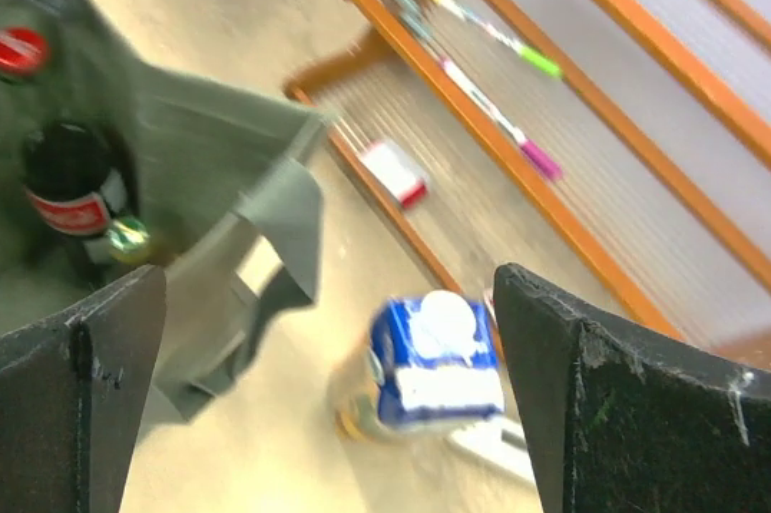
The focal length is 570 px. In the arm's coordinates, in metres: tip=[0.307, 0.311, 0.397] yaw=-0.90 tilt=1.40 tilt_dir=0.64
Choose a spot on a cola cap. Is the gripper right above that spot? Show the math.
Cola cap: pixel (16, 49)
Spot straight below the gripper: (249, 446)
Offset right in the picture ≈ -0.142 m
Offset up in the picture ≈ 0.148 m
Picture right, in the arm's axes = (cos(yaw), sin(yaw)) = (cos(-0.90), sin(-0.90)) = (0.622, -0.783)
Picture up, in the arm's axes = (-sin(yaw), cos(yaw)) = (0.783, 0.622)
Move = offset right · picture right + offset up · picture up = -0.142 · (0.622, -0.783) + 0.148 · (0.783, 0.622) = (0.028, 0.203) m
Target = tip + move = (0.307, 0.311) + (0.028, 0.203) = (0.335, 0.514) m
Distance to move = √(0.028² + 0.203²) = 0.205 m
Lined up (within 0.02 m)? 0.205 ≥ 0.02, so no
